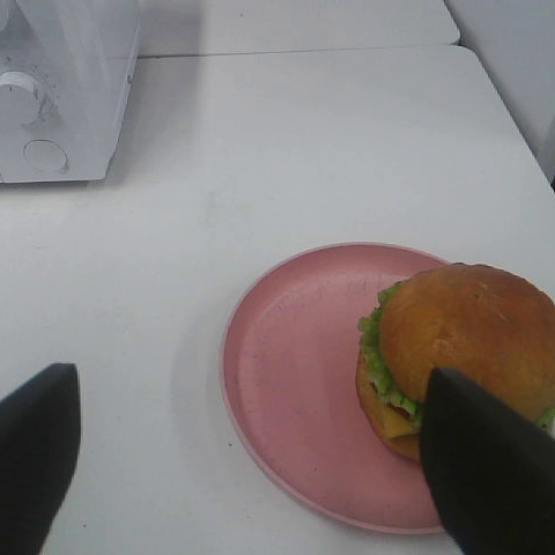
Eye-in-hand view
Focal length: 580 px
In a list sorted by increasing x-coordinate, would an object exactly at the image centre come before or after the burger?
Before

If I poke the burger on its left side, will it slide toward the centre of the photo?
No

